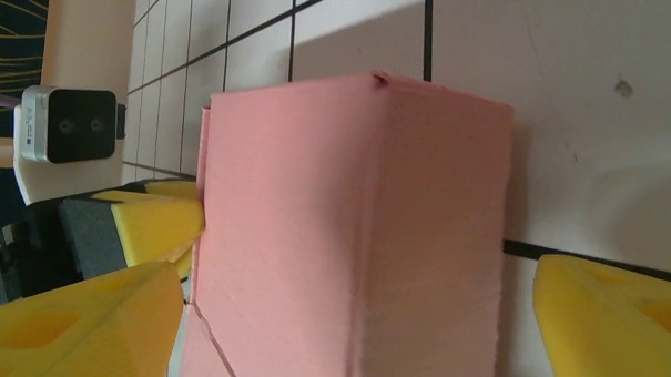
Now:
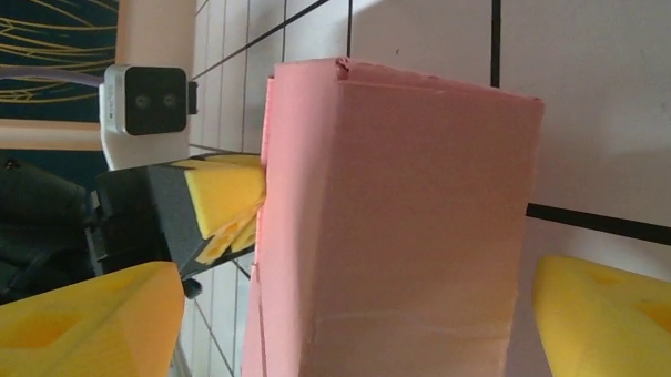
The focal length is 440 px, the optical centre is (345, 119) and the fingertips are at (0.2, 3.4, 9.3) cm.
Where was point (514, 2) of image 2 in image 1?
[444, 45]
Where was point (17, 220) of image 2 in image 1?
out of view
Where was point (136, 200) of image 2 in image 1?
[52, 236]
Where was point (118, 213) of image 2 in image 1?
[38, 249]
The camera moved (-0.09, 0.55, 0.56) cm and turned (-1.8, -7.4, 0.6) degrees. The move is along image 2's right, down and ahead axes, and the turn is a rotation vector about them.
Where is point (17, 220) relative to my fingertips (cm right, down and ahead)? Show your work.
Match in image 1: out of view, so can't triangulate
Estimated depth ≈ 26.1 cm
Right of the camera ≈ -19.8 cm
Down from the camera ≈ 6.0 cm
Offset = (right, down, depth) − fingertips = (-19.8, 6.0, 26.1) − (0.2, 3.4, 9.3) = (-20.0, 2.6, 16.8) cm
Would closing now pinch that exact spot? no
